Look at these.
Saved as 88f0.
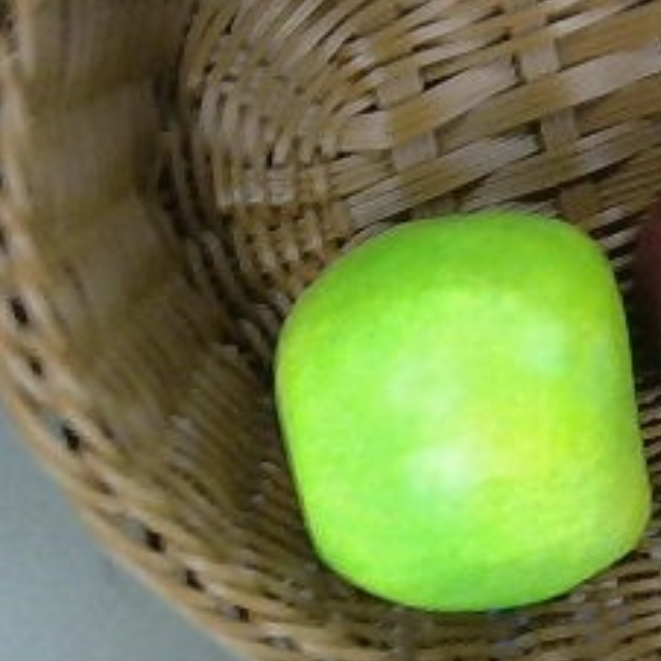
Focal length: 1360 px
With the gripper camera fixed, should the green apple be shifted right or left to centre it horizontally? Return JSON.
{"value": "left"}
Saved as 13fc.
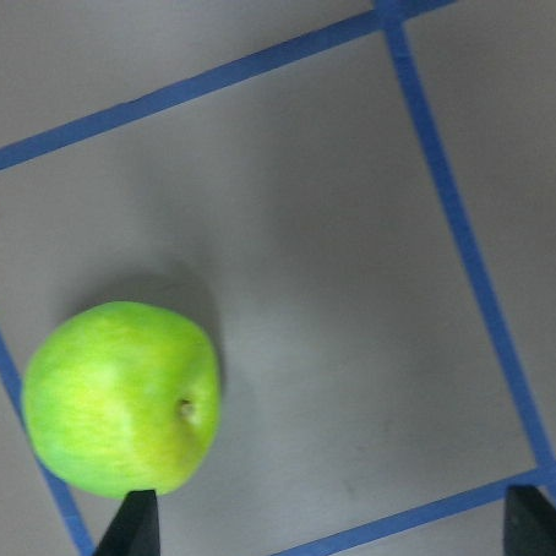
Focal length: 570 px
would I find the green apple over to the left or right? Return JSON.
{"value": "left"}
